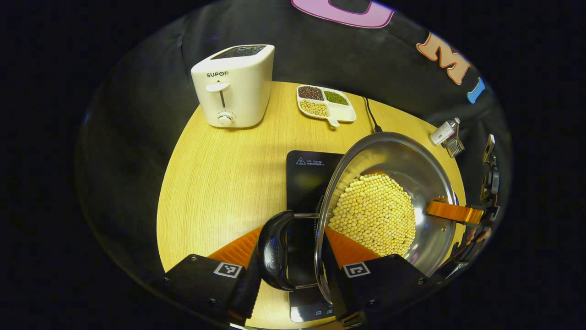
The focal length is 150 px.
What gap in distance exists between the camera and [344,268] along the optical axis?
0.06 meters

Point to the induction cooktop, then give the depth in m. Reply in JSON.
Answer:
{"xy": [304, 183], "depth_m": 0.190}

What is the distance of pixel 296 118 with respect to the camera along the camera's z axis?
304mm

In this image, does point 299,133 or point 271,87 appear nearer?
point 299,133

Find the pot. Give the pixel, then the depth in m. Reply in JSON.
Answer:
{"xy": [387, 206], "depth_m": 0.184}

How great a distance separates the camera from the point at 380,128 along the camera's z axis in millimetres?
314

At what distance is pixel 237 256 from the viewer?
0.08 m

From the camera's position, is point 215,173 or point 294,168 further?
point 215,173

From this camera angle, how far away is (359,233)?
0.16m

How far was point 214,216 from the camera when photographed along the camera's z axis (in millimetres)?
188

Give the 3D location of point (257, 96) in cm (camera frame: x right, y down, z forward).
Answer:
(-5.9, -13.3, 20.9)

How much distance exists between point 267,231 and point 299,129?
23.7 centimetres

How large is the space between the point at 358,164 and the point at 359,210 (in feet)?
0.23

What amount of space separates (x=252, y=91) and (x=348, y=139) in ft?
0.74

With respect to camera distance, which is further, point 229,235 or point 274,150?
point 274,150

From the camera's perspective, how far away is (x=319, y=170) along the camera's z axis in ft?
0.66

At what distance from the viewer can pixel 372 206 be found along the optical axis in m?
0.18

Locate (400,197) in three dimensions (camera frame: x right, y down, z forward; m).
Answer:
(0.182, 0.056, 0.195)

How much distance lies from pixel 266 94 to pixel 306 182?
0.22m
